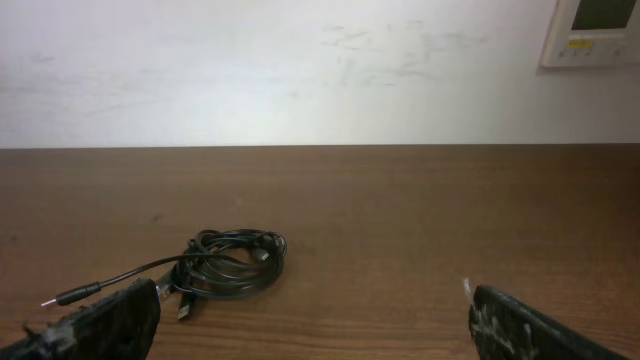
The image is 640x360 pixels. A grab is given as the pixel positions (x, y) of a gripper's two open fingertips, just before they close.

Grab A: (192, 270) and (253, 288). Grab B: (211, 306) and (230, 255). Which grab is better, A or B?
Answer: B

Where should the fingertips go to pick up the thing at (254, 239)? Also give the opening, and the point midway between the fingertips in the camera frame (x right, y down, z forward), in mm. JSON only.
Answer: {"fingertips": [[208, 309], [232, 254]], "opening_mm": 73, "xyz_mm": [-96, 101, 326]}

